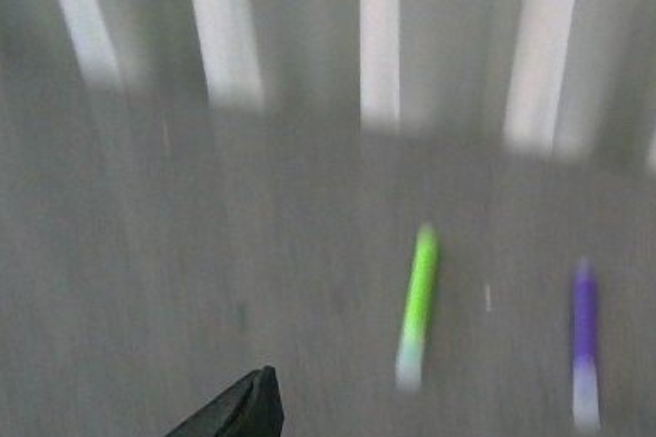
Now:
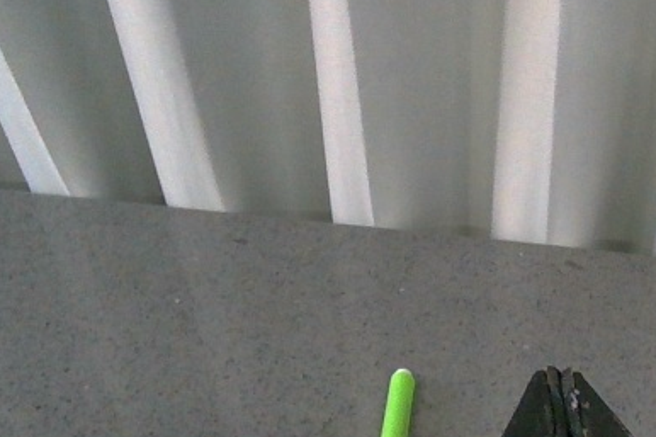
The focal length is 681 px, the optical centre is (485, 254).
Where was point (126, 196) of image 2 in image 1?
[168, 77]
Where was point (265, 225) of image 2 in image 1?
[300, 111]
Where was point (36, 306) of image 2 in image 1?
[102, 163]
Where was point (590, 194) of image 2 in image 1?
[594, 105]
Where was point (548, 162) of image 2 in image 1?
[561, 71]
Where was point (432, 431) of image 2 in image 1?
[452, 284]
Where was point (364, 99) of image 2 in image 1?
[403, 0]
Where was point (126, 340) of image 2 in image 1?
[186, 196]
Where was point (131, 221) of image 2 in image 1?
[178, 99]
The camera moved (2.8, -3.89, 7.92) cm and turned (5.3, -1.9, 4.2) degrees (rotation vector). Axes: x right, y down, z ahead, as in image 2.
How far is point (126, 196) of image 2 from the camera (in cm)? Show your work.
Same point in image 1: (168, 77)
Lens distortion: small
Without the rotation = (168, 77) rotated by (-5.3, 1.9, -4.2) degrees = (191, 167)
Disparity in x = 191 - 126 = 65 px
Pixels from centre = 191 - 485 = -294 px
Depth = (focal length * move right - pixels from centre * move ahead) / disparity = (681 * 2.8 - (-294) * 7.92) / 65 = (1906.8 - (-2328.48)) / 65 = 4235.28 / 65 = 65.2 cm
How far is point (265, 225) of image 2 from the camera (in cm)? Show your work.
Same point in image 1: (300, 111)
Lens distortion: small
Without the rotation = (300, 111) rotated by (-5.3, 1.9, -4.2) degrees = (319, 189)
Disparity in x = 319 - 265 = 54 px
Pixels from centre = 319 - 485 = -166 px
Depth = (focal length * move right - pixels from centre * move ahead) / disparity = (681 * 2.8 - (-166) * 7.92) / 54 = (1906.8 - (-1314.72)) / 54 = 3221.52 / 54 = 59.7 cm
